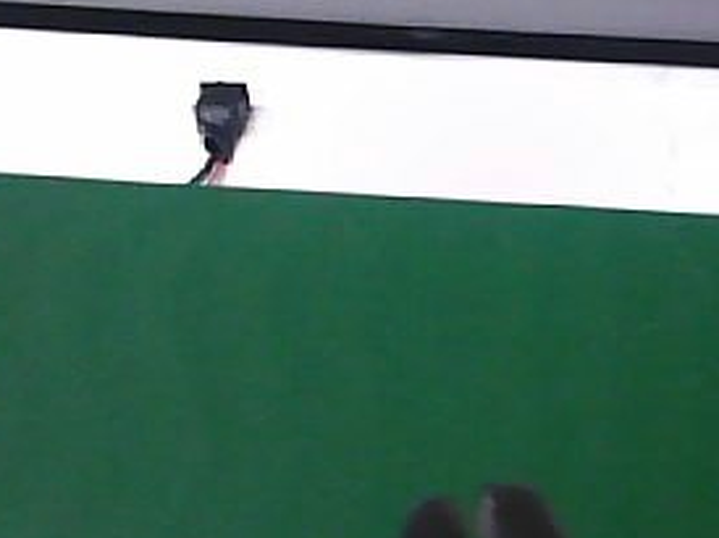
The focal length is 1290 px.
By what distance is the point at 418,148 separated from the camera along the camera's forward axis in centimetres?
54.2

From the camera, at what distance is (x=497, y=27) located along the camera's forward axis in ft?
1.93

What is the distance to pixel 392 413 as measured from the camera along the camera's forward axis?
0.35m

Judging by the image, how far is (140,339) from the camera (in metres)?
0.38

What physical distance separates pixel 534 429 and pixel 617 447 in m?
0.02

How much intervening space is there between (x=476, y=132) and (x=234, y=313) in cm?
19.4

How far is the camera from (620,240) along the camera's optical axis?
39.1 centimetres

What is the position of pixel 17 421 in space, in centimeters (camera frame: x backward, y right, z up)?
(-36.6, -9.3, -4.2)

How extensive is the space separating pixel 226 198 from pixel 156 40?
0.22 meters

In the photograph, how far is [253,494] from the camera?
1.115ft

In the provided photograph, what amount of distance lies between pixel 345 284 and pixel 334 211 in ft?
0.11

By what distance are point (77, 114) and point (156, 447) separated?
10.42 inches

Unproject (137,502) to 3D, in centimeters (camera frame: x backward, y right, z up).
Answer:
(-34.2, -5.7, -6.0)

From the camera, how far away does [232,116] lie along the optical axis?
55.2 cm

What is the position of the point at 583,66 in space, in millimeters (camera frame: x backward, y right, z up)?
(-570, 100, 90)

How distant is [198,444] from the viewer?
1.157 feet

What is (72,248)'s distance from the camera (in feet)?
1.36

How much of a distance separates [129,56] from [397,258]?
26.0 cm
